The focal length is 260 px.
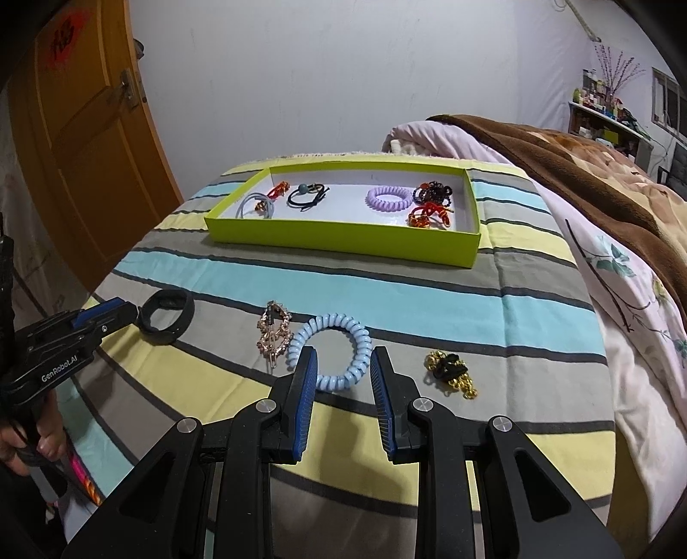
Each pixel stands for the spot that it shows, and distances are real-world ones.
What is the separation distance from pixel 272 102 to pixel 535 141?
109.3 cm

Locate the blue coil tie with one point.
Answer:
(333, 351)

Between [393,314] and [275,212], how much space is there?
0.660 ft

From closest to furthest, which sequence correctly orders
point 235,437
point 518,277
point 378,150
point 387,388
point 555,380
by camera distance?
point 235,437 → point 387,388 → point 555,380 → point 518,277 → point 378,150

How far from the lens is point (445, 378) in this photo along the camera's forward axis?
13.5cm

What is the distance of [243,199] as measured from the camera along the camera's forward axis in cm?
31.7

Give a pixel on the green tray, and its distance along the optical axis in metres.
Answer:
[344,241], 0.220 metres

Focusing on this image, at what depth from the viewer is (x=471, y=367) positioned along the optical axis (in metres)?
0.141

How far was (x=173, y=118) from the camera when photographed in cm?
88.9

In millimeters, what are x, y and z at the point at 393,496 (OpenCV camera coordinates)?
(26, 102, 99)

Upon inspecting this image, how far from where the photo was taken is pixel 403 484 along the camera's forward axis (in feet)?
0.337

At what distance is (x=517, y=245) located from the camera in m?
0.202

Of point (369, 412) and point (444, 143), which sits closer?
point (369, 412)

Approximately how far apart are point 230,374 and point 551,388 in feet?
0.685

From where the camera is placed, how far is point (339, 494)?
0.103 metres

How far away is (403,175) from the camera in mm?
304

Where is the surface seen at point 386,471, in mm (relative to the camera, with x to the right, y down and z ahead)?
(22, 93, 109)

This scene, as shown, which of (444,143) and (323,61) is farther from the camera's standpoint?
(323,61)

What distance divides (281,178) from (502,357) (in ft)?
1.163
